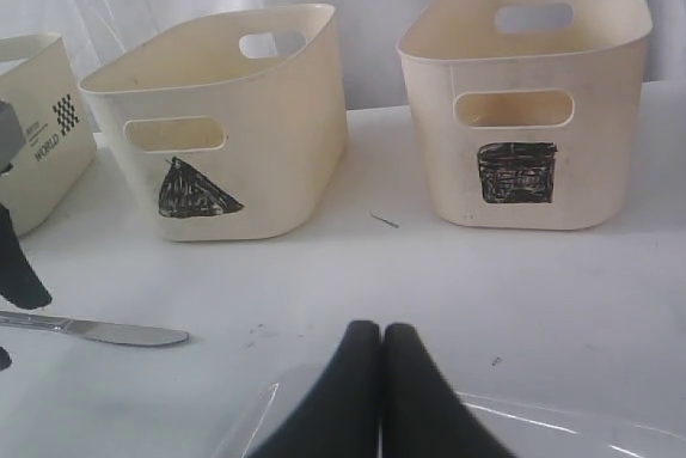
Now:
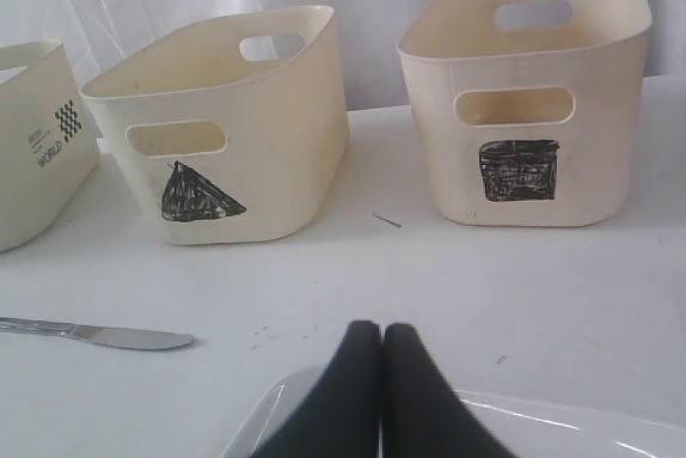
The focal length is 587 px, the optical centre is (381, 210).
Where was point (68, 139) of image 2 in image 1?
[65, 133]
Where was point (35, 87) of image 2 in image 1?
[33, 81]
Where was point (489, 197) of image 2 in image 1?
[486, 199]
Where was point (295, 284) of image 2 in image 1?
[291, 282]
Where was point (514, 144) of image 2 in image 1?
[512, 146]
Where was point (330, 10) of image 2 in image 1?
[331, 8]
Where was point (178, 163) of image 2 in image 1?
[176, 159]
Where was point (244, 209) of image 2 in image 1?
[241, 207]
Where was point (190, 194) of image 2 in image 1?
[187, 190]
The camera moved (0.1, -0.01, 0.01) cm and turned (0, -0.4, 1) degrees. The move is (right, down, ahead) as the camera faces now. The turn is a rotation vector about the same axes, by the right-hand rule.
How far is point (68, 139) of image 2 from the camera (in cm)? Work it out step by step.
In image 1: (65, 133)
Lens distortion: small
Corrected for the turn = (65, 133) rotated by (0, 0.4, -1) degrees = (69, 139)
Disparity in x = 69 - 68 = 1 px, too small to triangulate
Estimated depth ≈ 70.7 cm
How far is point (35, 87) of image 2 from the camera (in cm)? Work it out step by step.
In image 1: (33, 81)
Lens distortion: small
Corrected for the turn = (33, 81) rotated by (0, 0.4, -1) degrees = (36, 88)
Disparity in x = 36 - 35 = 1 px, too small to triangulate
Estimated depth ≈ 64.7 cm
